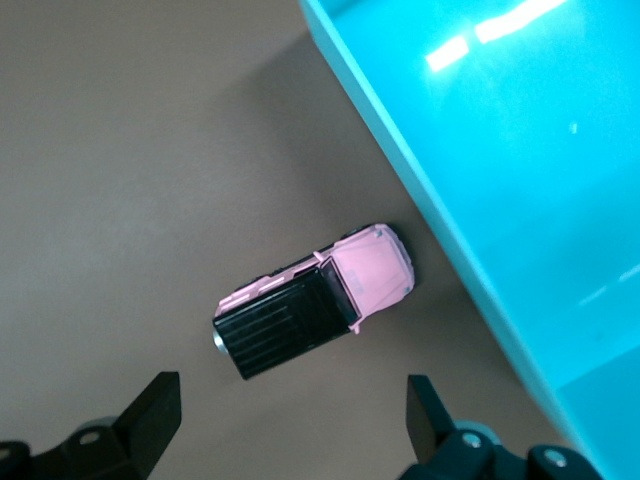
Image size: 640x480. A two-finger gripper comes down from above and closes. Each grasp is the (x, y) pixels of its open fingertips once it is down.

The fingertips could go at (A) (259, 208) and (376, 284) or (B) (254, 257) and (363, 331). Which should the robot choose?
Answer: B

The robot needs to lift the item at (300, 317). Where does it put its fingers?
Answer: [[293, 243], [343, 339]]

